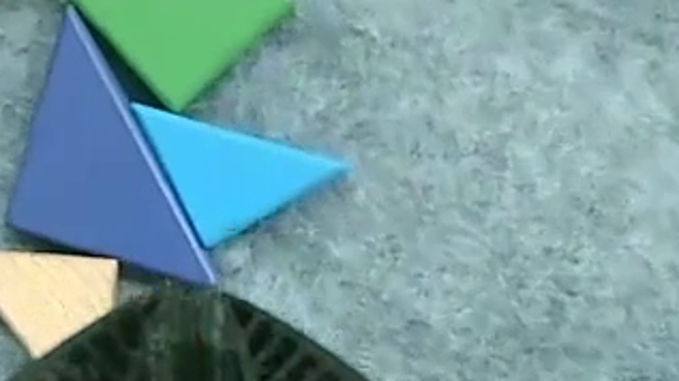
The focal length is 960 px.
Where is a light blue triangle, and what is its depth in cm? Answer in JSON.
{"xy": [232, 172], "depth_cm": 19.8}
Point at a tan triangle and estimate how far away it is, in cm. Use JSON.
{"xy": [41, 292], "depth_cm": 19.7}
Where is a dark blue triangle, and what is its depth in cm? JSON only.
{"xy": [91, 163], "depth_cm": 19.8}
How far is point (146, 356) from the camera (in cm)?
11.1
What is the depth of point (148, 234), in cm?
19.8
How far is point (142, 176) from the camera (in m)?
0.198
